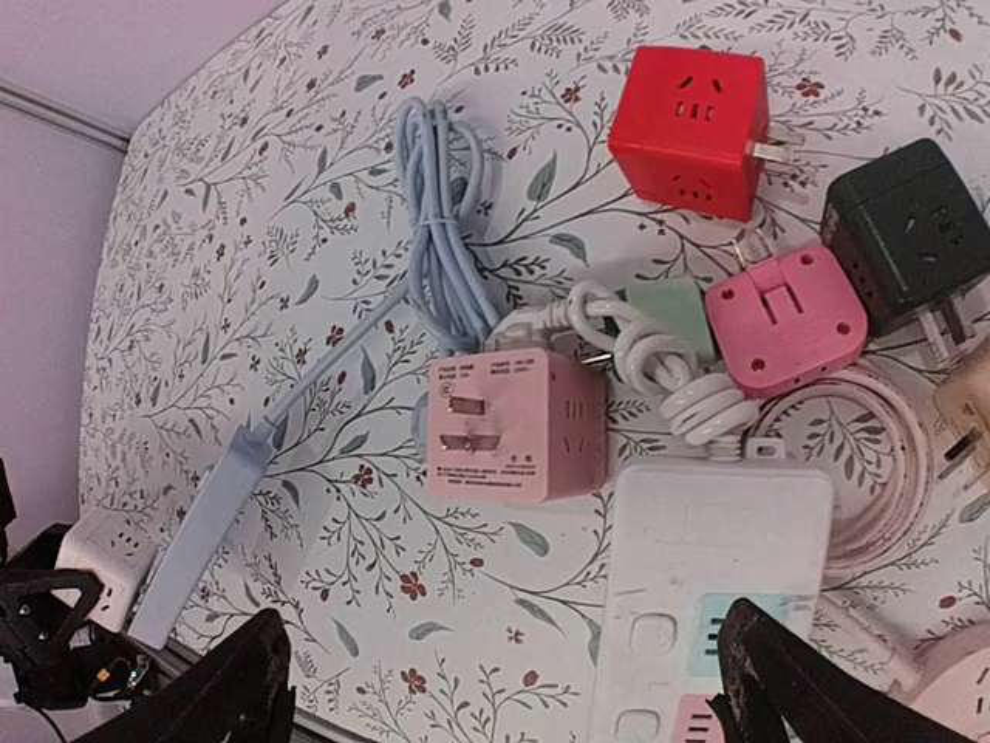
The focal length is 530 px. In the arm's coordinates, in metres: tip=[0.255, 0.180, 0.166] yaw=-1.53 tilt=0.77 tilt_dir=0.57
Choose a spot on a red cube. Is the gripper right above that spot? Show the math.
Red cube: at (687, 127)
Where the gripper would land: (614, 567)
Error right in the image ≈ 0.043 m
Error up in the image ≈ 0.164 m
Image right, in the arm's axes = (cos(yaw), sin(yaw)) = (cos(-1.53), sin(-1.53)) = (0.041, -0.999)
Image up, in the arm's axes = (-sin(yaw), cos(yaw)) = (0.999, 0.041)
Move = error right × image right + error up × image up = 0.043 × (0.041, -0.999) + 0.164 × (0.999, 0.041) = (0.166, -0.036) m
Goal = tip + move = (0.255, 0.180) + (0.166, -0.036) = (0.421, 0.144) m
Length of the move = √(0.166² + (-0.036)²) = 0.170 m
Lined up (within 0.02 m)? 0.170 ≥ 0.02, so no
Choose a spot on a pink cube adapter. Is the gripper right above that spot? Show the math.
Pink cube adapter: at (511, 421)
Where the gripper would land: (614, 567)
Error right in the image ≈ -0.042 m
Error up in the image ≈ 0.055 m
Image right, in the arm's axes = (cos(yaw), sin(yaw)) = (cos(-1.53), sin(-1.53)) = (0.041, -0.999)
Image up, in the arm's axes = (-sin(yaw), cos(yaw)) = (0.999, 0.041)
Move = error right × image right + error up × image up = -0.042 × (0.041, -0.999) + 0.055 × (0.999, 0.041) = (0.053, 0.044) m
Goal = tip + move = (0.255, 0.180) + (0.053, 0.044) = (0.308, 0.224) m
Length of the move = √(0.053² + 0.044²) = 0.069 m
Lined up (within 0.02 m)? 0.069 ≥ 0.02, so no
